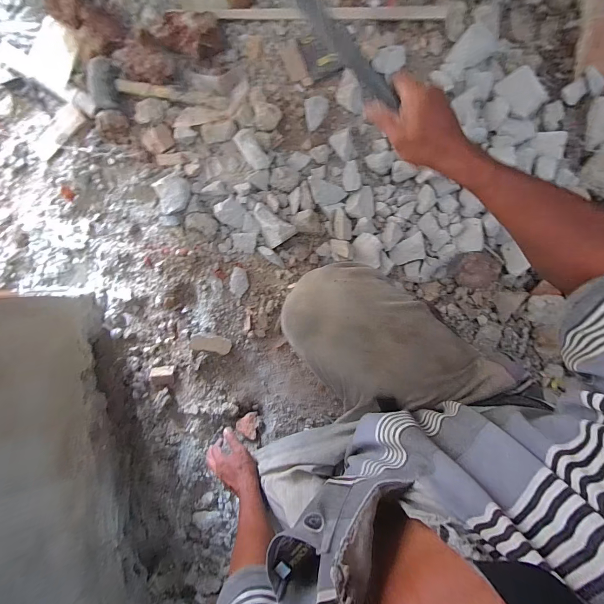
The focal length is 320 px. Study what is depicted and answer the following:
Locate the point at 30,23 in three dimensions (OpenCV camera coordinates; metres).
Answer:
(-0.629, -0.645, 0.744)

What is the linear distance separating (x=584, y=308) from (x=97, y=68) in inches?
37.99

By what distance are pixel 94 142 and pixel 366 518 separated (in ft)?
3.004

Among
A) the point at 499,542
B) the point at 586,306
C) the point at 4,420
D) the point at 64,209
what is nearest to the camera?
the point at 499,542

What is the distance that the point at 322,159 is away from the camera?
0.701 metres

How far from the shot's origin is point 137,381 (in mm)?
786

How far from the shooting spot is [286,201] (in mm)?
724

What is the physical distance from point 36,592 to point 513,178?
99.1 cm

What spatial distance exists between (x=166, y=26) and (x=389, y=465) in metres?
0.898

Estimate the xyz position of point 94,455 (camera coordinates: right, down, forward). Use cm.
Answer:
(-47.0, 34.8, 72.7)

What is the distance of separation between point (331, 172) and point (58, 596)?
1.014m

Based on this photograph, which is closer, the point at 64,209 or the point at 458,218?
the point at 458,218

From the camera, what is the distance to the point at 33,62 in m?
0.746

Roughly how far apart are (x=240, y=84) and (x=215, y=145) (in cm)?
13.8

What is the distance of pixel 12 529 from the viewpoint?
55.1 cm

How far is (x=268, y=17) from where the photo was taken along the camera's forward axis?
69.8 centimetres

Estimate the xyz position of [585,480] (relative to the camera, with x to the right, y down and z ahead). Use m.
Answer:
(0.159, 0.100, 0.180)

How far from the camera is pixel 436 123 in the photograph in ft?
1.180

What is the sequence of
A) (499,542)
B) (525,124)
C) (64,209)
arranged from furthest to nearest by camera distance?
(64,209)
(525,124)
(499,542)

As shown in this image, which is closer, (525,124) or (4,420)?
(4,420)

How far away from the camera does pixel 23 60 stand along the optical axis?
75.1 cm

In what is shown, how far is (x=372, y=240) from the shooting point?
27.05 inches

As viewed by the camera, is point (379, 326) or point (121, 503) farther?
point (121, 503)
